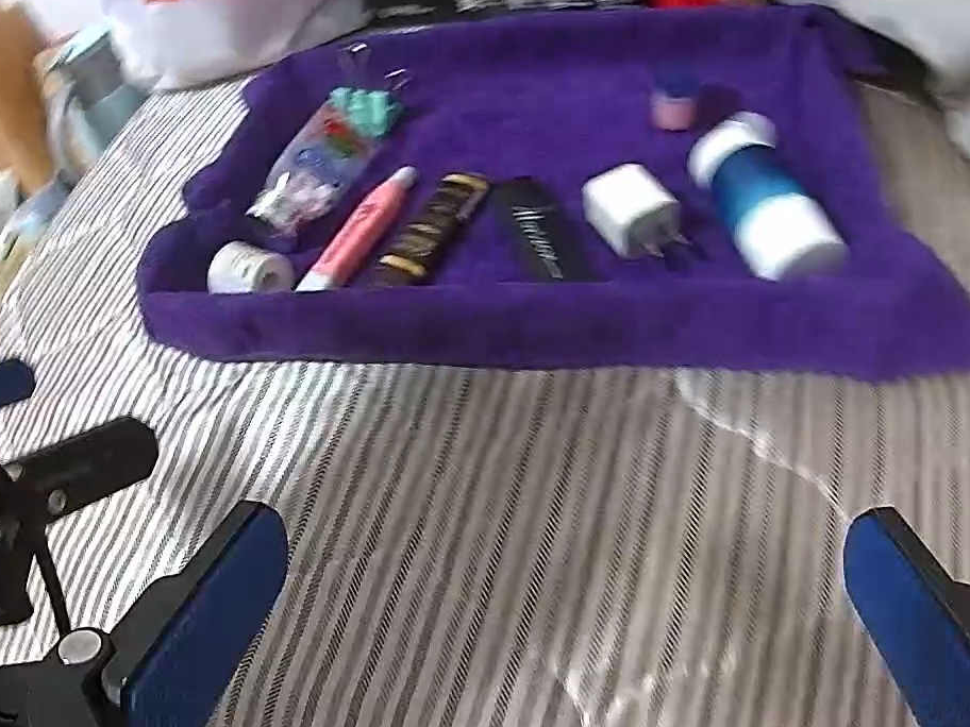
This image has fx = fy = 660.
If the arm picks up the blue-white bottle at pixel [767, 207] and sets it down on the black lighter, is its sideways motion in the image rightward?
No.
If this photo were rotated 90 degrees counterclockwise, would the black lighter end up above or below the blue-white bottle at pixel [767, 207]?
Below.
